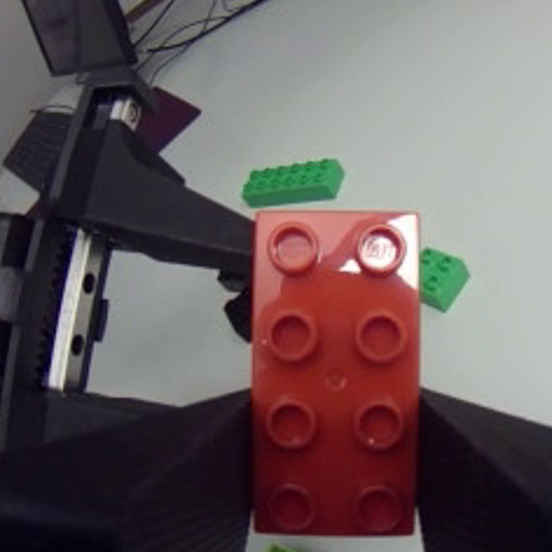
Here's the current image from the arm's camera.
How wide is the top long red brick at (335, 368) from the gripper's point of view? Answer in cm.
3.1 cm
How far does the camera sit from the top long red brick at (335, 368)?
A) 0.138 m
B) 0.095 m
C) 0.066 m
B
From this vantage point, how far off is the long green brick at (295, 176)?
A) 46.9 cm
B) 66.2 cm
A
